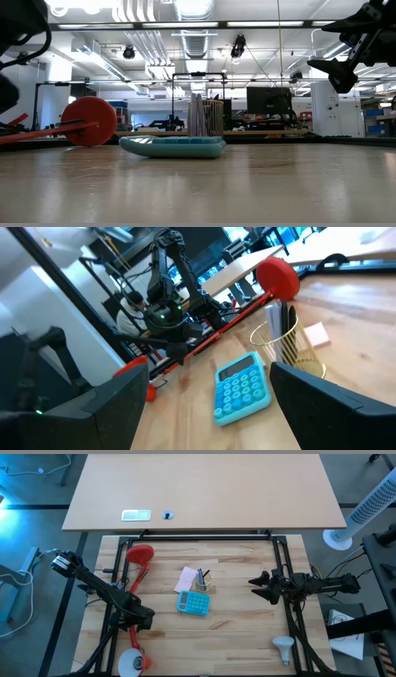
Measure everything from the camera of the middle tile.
[request] Aligning with the turquoise calculator at (242, 388). Lateral correction? Vertical correction? I need it in centimeters. Leave out the unit. Use signs: + is right and up.
[reply] (7.3, -16.4)
[request] Along the tool's pointing axis, how far past the tip is the turquoise calculator at (242, 388)? I need it in centimeters. Leave out the unit.
[reply] 22.3
